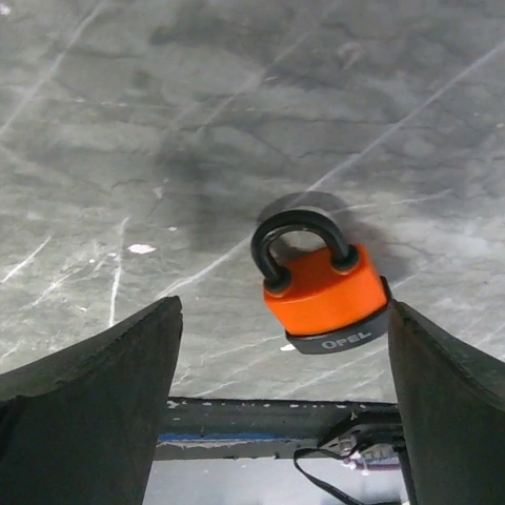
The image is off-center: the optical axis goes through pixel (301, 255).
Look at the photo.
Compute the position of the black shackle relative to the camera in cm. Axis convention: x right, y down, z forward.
-0.1, -1.1, 14.8
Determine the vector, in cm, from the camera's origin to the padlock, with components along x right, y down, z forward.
0.9, 1.3, 16.2
